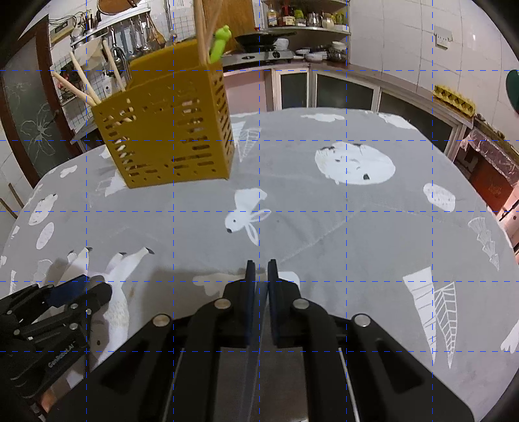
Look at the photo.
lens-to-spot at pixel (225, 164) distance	0.218 meters.
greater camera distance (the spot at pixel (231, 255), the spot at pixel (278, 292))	The spot at pixel (231, 255).
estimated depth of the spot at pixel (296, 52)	1.369 meters.
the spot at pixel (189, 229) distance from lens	0.181 meters.
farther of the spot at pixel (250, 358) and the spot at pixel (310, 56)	The spot at pixel (310, 56).
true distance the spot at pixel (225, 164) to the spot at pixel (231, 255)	0.107 meters.
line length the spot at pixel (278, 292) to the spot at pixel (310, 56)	1.664 meters.
